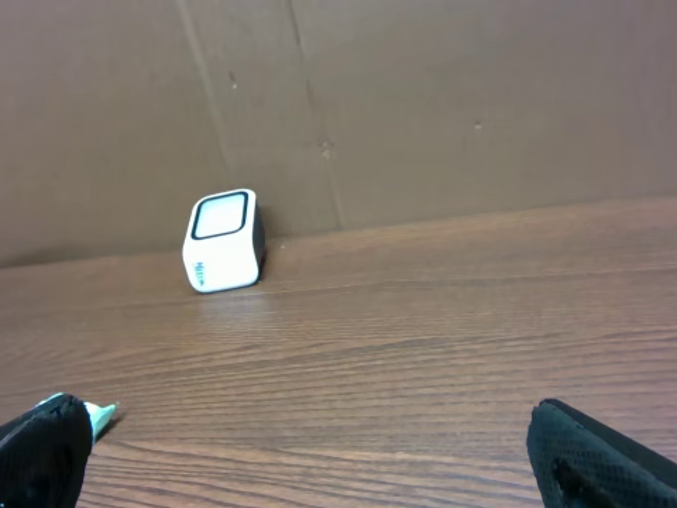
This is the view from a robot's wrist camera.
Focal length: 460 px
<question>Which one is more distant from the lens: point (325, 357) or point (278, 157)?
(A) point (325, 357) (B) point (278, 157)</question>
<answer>(B) point (278, 157)</answer>
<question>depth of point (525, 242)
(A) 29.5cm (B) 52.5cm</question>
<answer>(B) 52.5cm</answer>
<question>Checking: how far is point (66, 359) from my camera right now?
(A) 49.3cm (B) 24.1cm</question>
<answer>(A) 49.3cm</answer>
